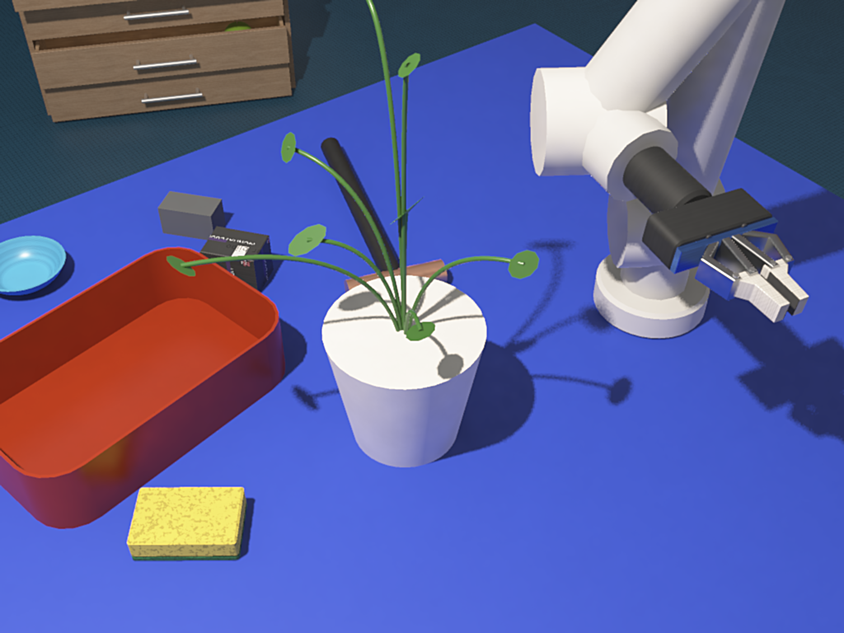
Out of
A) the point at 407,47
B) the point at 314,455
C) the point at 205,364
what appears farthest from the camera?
the point at 407,47

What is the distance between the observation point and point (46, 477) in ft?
2.784

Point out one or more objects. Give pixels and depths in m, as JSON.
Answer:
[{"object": "block", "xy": [190, 215], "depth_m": 1.173}, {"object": "box", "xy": [241, 246], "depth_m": 1.106}]

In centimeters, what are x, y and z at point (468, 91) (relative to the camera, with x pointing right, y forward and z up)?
(6.6, 143.9, 31.6)

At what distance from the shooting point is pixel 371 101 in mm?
1419

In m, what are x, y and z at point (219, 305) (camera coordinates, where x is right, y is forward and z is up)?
(-0.216, 1.090, 0.012)

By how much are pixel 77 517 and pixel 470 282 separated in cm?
48.3

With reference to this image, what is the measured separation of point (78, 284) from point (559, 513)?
1.939 feet

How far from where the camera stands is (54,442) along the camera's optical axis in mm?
966

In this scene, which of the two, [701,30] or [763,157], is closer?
[701,30]

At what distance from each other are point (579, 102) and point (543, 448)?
32.8cm

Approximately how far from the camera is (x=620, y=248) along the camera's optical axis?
3.375ft

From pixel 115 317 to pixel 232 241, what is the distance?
5.78 inches

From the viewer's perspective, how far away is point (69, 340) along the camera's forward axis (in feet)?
3.385

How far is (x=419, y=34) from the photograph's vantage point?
2905mm

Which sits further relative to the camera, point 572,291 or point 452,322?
point 572,291

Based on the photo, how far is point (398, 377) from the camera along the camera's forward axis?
0.855 m

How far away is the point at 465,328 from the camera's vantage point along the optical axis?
898 millimetres
